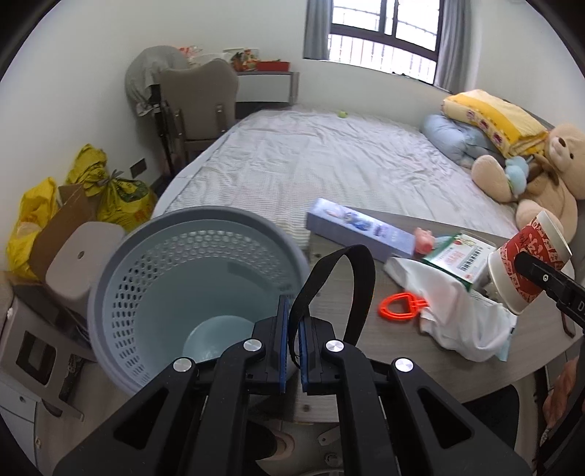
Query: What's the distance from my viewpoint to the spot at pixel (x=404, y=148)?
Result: Approx. 94.5 centimetres.
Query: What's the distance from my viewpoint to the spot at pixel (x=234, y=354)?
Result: Approx. 7.0 centimetres.
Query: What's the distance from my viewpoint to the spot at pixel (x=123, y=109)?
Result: Approx. 89.9 centimetres.
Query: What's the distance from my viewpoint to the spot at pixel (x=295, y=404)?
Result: Approx. 16.3 centimetres.
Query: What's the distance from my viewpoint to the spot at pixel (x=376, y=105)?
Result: Approx. 141.7 centimetres.
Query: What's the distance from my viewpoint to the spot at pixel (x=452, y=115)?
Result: Approx. 103.4 centimetres.
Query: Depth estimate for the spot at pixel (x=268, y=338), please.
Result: Approx. 8.4 centimetres.
